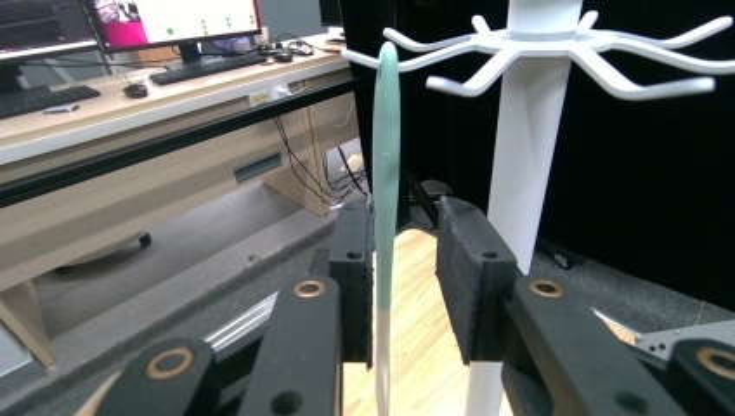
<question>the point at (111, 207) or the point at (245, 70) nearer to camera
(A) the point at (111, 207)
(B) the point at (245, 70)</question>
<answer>A</answer>
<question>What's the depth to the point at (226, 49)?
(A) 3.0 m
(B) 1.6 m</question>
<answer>B</answer>
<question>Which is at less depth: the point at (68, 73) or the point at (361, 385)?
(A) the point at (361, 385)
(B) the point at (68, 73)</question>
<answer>A</answer>
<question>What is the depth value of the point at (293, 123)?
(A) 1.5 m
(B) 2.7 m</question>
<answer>A</answer>
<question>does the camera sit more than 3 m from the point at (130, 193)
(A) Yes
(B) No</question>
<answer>B</answer>
